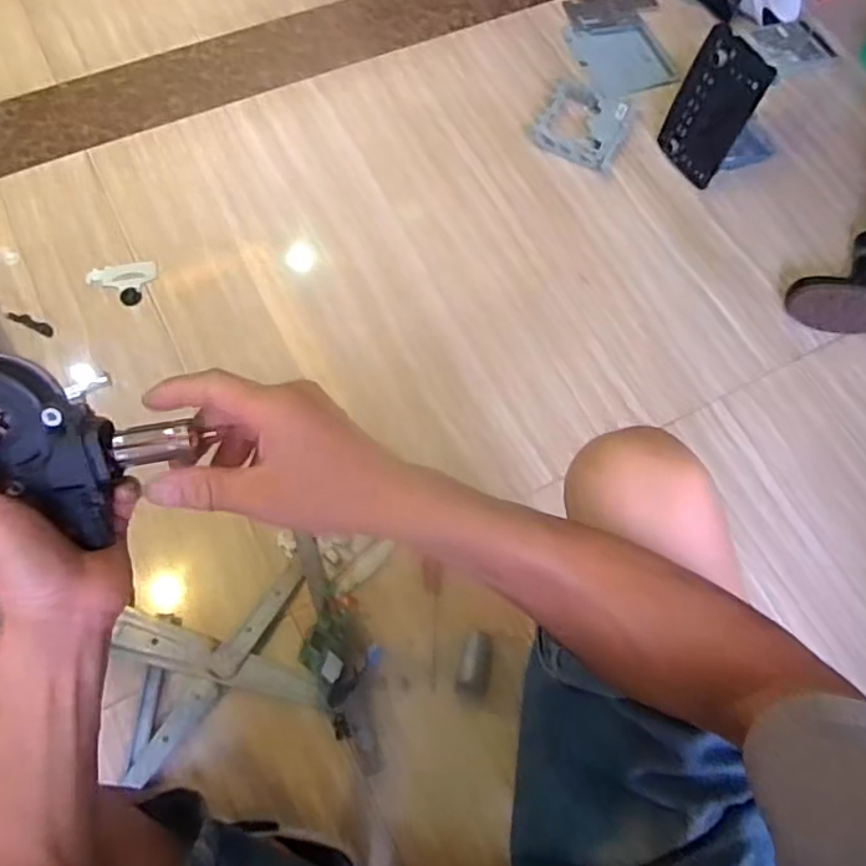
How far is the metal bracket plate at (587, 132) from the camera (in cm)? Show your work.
Endpoints: (541, 109), (625, 141)
Actual span ≈ 14.6 cm
Span in pixels = √((625 - 541)² + (141 - 109)²) = 90 px
Focal length ≈ 710 px
Distance from the camera = focal length · actual span / span in pixels = 710 · 14.6 / 90 = 115.2 cm
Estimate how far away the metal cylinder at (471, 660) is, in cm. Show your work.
Endpoints: (482, 631), (468, 696)
Actual span ≈ 7.9 cm
Span in pixels = √((482 - 468)² + (696 - 631)²) = 66 px
Distance from the camera = focal length · actual span / span in pixels = 710 · 7.9 / 66 = 85.0 cm
